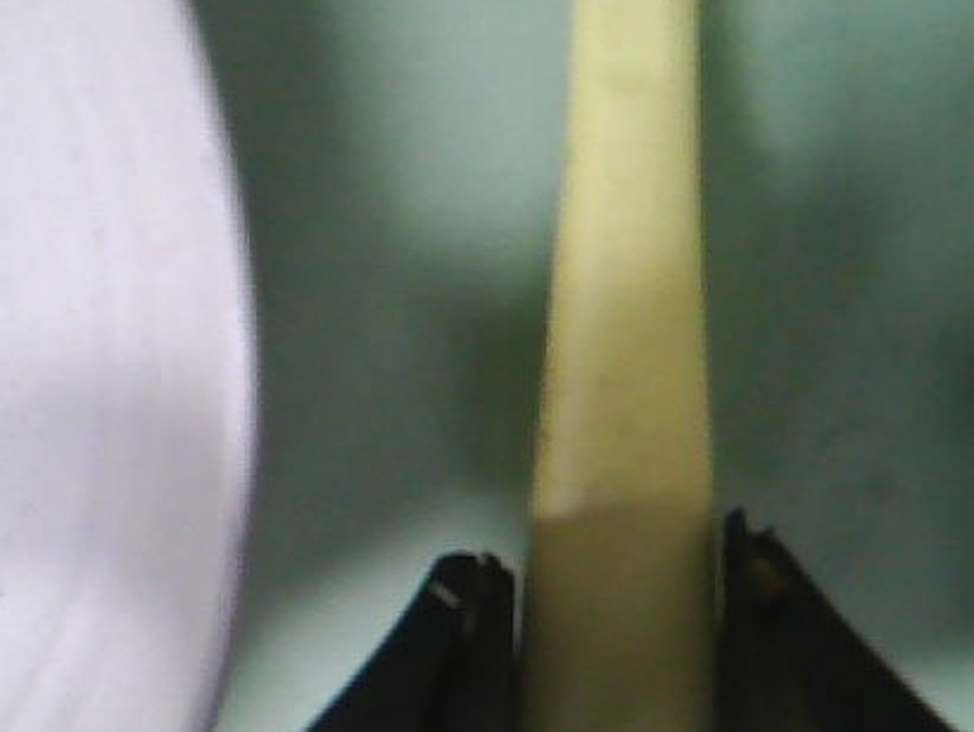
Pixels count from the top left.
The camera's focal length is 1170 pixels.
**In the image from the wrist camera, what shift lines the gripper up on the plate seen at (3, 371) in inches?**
Needs 2.6 inches to the left and 0.8 inches up to point at the plate seen at (3, 371).

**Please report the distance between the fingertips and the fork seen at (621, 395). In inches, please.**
Distance is 1.0 inches.

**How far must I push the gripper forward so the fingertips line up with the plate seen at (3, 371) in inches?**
0.8 inches more.

